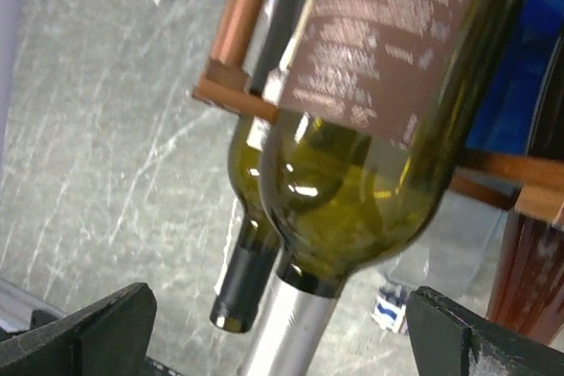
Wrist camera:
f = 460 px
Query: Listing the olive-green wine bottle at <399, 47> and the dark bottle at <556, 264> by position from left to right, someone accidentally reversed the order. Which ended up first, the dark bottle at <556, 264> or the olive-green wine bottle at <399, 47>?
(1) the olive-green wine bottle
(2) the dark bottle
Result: 2
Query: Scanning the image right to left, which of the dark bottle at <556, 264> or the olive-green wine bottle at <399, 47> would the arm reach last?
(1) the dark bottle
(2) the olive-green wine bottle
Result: 2
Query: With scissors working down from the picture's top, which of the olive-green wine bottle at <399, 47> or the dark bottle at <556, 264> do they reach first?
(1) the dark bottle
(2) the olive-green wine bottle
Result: 2
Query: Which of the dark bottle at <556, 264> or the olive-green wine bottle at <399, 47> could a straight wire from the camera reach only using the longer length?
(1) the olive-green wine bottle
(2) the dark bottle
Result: 2
